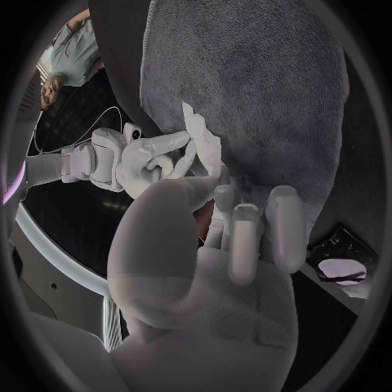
How far into the scene is the point at (161, 92), counting from the camera, in centimeters? 13.2 centimeters
How much farther away does the point at (184, 79) sit than the point at (293, 148), in centimeters? 2.9 centimeters
Taking the point at (256, 119) as the closer one, how much farther is the point at (154, 122), in centimeters? 17.2 centimeters
please estimate depth for the point at (290, 151)
(Unit: centimeters) 6.5 centimeters
Check whether the distance from the camera to the point at (155, 108) is below 10 centimeters. Write 1 for yes and 0 for no. 0
How far is it from the point at (293, 148) over to the point at (155, 108), in centimeters? 22.8 centimeters
